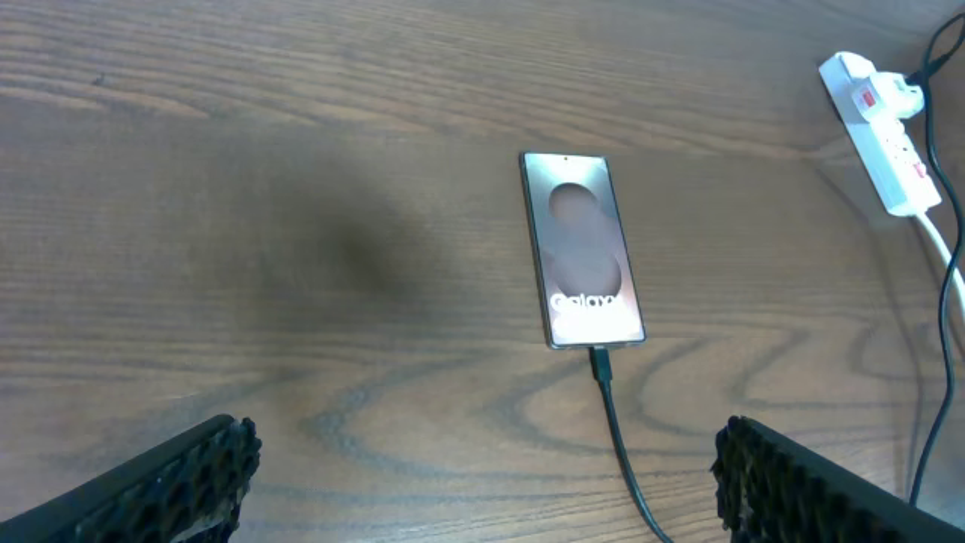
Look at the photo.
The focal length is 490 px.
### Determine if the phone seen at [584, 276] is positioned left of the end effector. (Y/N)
N.

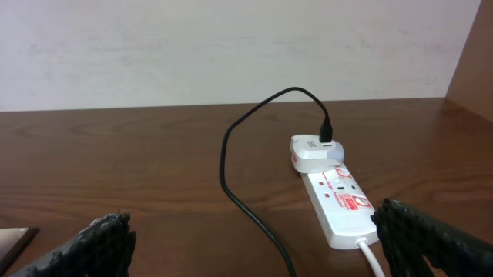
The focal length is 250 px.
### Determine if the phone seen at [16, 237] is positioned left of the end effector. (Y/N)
Y.

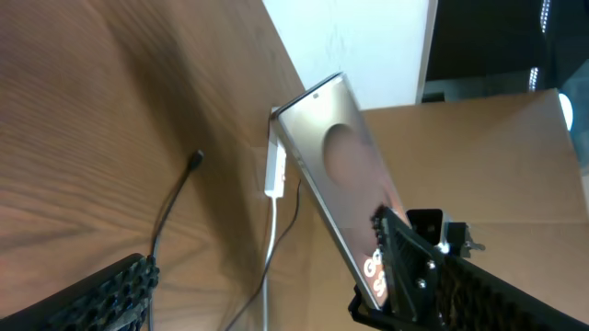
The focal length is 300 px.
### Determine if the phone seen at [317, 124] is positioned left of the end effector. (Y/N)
N.

